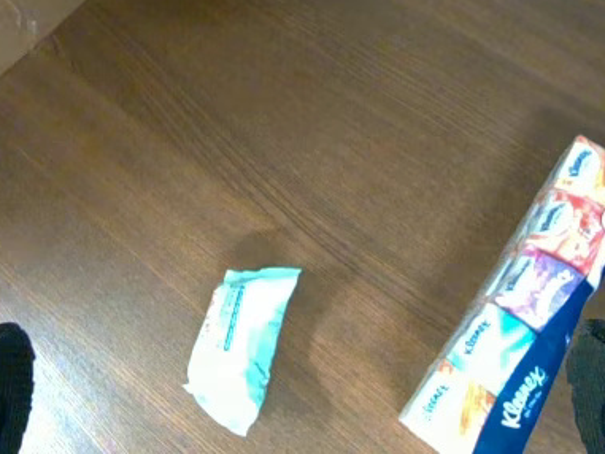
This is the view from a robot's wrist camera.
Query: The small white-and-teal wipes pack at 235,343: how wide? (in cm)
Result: ~5.9 centimetres
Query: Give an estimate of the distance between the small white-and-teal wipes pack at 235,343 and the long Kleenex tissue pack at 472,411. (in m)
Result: ~0.175 metres
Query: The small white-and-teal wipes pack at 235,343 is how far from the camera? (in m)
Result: ~0.388 metres
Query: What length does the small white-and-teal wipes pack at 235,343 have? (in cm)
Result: ~11.2 centimetres
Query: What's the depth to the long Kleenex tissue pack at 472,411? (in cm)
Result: ~34.6 centimetres
